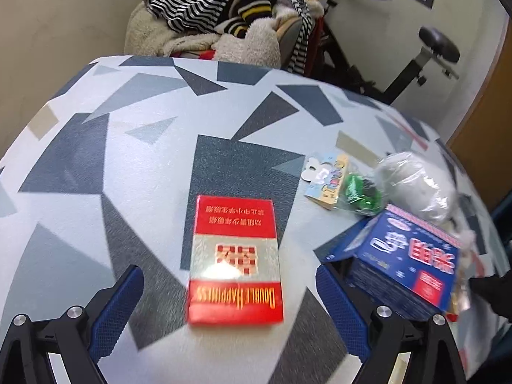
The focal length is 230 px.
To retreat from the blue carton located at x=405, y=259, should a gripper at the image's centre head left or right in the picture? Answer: left
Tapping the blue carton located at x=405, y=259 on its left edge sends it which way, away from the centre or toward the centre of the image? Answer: away from the centre
